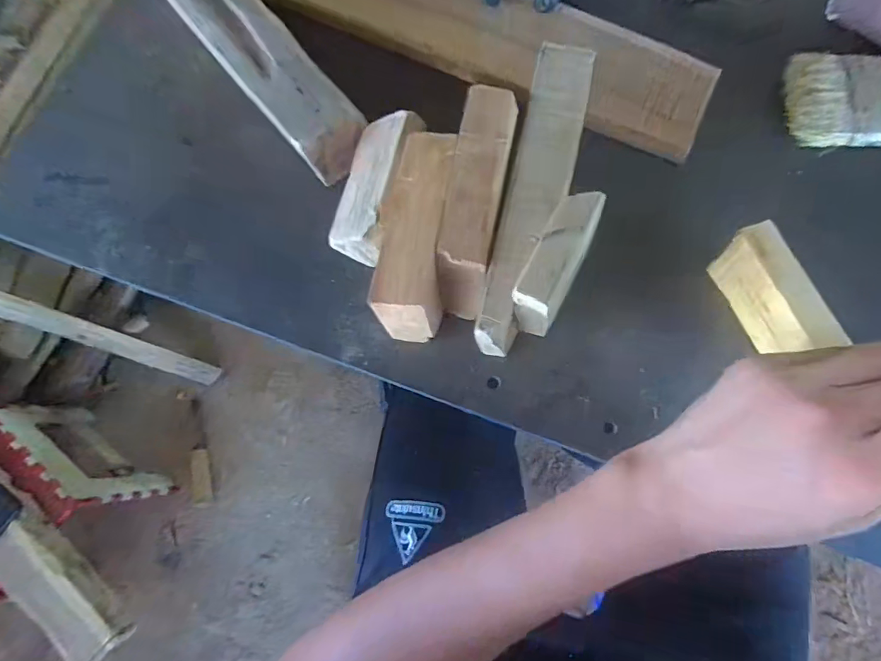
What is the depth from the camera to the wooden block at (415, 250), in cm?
25.9
